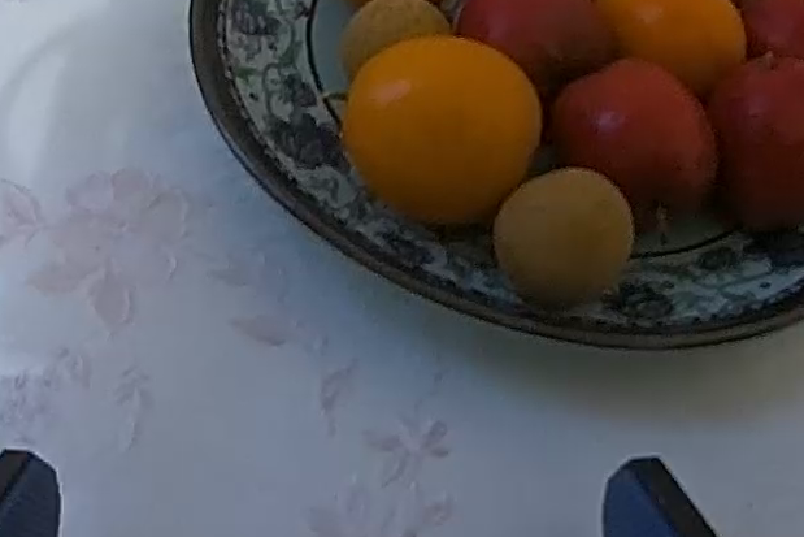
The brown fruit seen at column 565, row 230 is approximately 2.4 centimetres in width.
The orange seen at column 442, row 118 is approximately 3.4 centimetres in width.
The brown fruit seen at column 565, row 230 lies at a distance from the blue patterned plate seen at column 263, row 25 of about 9.0 centimetres.
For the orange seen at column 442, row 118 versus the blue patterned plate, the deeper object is the blue patterned plate.
